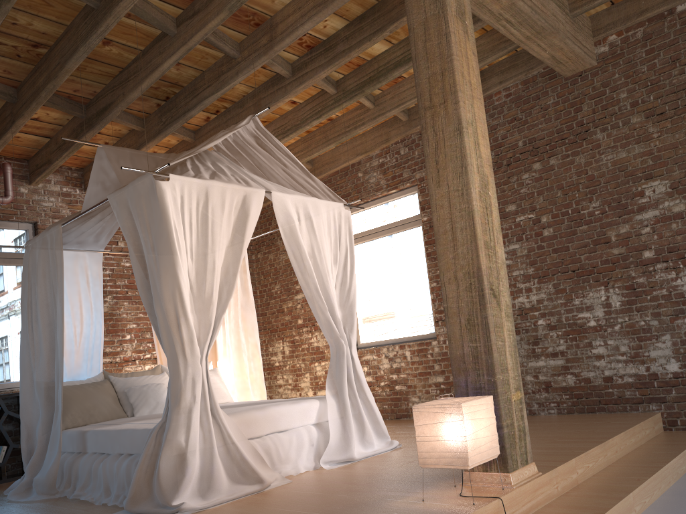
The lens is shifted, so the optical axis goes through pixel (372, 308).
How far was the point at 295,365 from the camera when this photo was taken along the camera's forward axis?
814 centimetres

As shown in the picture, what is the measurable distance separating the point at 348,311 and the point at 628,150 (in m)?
2.87

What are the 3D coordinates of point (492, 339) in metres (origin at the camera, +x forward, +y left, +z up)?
(3.21, -0.65, -0.17)

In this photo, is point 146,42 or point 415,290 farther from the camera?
point 415,290

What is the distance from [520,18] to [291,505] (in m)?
3.74

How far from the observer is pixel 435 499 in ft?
10.1

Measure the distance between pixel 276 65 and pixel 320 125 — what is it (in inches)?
64.5

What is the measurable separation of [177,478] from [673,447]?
350 cm

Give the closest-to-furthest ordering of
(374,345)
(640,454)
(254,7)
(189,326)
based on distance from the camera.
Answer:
(189,326) < (640,454) < (254,7) < (374,345)

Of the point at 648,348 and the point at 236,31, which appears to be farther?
the point at 648,348

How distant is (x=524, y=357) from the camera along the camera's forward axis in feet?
19.4

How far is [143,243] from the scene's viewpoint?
3874 mm

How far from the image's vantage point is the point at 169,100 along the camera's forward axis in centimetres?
570

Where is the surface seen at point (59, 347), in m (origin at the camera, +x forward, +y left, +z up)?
(4.59, 2.43, -0.30)

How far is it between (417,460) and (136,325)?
4.43 metres

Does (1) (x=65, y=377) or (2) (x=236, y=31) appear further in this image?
(1) (x=65, y=377)

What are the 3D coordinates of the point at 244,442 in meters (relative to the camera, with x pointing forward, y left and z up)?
(3.95, 0.85, -0.90)

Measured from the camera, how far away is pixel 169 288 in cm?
371

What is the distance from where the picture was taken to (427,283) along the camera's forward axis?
6.79 metres

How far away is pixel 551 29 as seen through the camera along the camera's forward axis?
180 inches

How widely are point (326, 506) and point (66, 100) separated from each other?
4488 millimetres

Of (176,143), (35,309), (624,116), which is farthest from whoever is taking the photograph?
(176,143)

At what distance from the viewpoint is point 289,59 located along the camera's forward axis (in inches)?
211
